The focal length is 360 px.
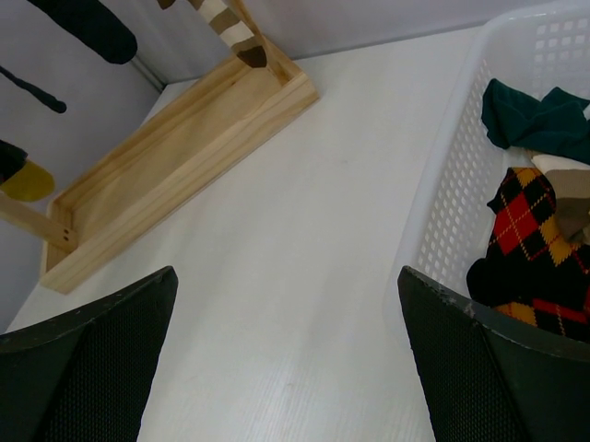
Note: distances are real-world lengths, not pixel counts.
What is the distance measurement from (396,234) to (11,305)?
800 mm

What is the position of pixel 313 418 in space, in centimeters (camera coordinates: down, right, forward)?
(18.5, 1.8, 34.2)

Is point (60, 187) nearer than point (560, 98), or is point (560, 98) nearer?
point (560, 98)

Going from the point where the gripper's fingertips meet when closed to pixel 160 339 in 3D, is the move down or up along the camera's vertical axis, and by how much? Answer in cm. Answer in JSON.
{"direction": "down", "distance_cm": 2.2}

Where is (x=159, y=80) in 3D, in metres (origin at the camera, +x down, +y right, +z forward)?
(-0.381, -0.358, 0.951)

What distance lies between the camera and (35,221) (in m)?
0.644

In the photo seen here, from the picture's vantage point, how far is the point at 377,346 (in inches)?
13.74

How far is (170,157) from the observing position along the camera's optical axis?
2.333 ft

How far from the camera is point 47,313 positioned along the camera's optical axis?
25.31 inches

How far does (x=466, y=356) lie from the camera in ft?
0.303

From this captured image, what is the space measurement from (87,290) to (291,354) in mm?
429

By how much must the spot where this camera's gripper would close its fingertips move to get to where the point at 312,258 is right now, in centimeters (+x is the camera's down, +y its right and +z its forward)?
(2.1, 2.4, 28.9)

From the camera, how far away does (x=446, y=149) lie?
1.005ft

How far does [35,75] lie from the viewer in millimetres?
738

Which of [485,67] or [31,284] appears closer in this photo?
[485,67]

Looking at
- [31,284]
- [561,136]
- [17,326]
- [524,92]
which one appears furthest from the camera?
[31,284]

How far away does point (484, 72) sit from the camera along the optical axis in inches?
13.59

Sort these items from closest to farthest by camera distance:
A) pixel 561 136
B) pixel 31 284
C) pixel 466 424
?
1. pixel 466 424
2. pixel 561 136
3. pixel 31 284

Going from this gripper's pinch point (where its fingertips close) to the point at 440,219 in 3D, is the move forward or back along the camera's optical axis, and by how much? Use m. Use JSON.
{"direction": "forward", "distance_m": 0.154}

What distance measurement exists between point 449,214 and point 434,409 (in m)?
0.231

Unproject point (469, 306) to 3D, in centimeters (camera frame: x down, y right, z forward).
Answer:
(2.3, 4.9, 10.2)

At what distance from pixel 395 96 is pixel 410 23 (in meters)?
0.160

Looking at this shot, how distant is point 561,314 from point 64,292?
0.714m

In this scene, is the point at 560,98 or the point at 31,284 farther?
the point at 31,284

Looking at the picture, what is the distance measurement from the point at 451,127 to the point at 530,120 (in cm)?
8.6

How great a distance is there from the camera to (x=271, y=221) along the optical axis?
1.641 ft

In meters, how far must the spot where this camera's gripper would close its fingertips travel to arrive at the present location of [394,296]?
0.139
